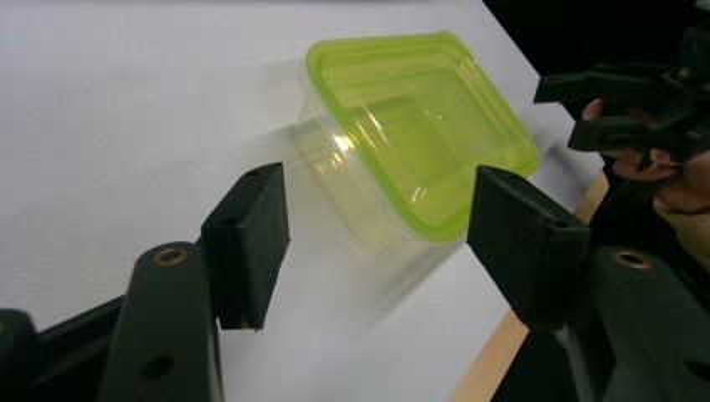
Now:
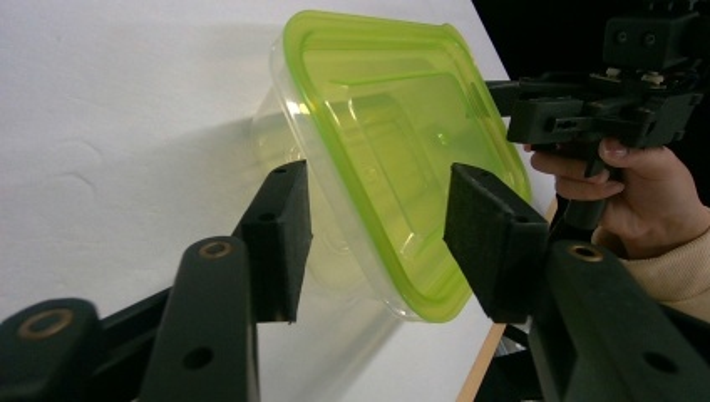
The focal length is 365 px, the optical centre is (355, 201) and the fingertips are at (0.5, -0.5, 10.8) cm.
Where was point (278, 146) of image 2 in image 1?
[316, 142]
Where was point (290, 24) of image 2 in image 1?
[309, 52]
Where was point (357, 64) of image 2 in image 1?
[367, 71]
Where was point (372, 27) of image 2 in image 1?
[373, 45]
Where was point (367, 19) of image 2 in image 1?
[368, 40]
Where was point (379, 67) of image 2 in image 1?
[384, 74]
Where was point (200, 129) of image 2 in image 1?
[260, 134]
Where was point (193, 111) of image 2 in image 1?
[255, 122]
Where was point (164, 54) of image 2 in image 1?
[235, 86]
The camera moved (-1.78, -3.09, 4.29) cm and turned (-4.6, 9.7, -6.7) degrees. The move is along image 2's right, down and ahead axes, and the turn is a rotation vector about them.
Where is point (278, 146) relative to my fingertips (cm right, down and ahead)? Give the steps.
Same point in image 1: (316, 142)
Lens distortion: small
Without the rotation = (316, 142) rotated by (4.6, -9.7, 6.7) degrees = (260, 101)
Disparity in y = 101 - 146 = -45 px
Pixels from centre = 101 - 201 = -100 px
Depth = (focal length × move down - pixels from centre × move ahead) / disparity = (365 × (-3.09) - (-100) × 4.29) / (-45) = (-1127.85 - (-429)) / (-45) = -698.85 / (-45) = 15.5 cm
Right of the camera = (x - centre x) × depth / focal length = (278 - 355) × 15.5 / 365 = -3.3 cm
Down from the camera = (y - centre y) × depth / focal length = (146 - 201) × 15.5 / 365 = -2.3 cm
Offset = (right, down, depth) - fingertips = (-3.3, -2.3, 15.5) - (0.5, -0.5, 10.8) = (-3.8, -1.8, 4.7) cm
Would closing now pinch that exact spot? no
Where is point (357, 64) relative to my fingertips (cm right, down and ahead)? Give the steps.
Same point in image 1: (367, 71)
Lens distortion: small
Without the rotation = (367, 71) rotated by (4.6, -9.7, 6.7) degrees = (322, 35)
Disparity in x = 322 - 357 = -35 px
Pixels from centre = 322 - 355 = -33 px
Depth = (focal length × move right - pixels from centre × move ahead) / disparity = (365 × (-1.78) - (-33) × 4.29) / (-35) = (-649.7 - (-141.57)) / (-35) = -508.13 / (-35) = 14.5 cm
Right of the camera = (x - centre x) × depth / focal length = (357 - 355) × 14.5 / 365 = 0.1 cm
Down from the camera = (y - centre y) × depth / focal length = (64 - 201) × 14.5 / 365 = -5.4 cm
Offset = (right, down, depth) - fingertips = (0.1, -5.4, 14.5) - (0.5, -0.5, 10.8) = (-0.4, -4.9, 3.7) cm
Would closing now pinch that exact spot? no
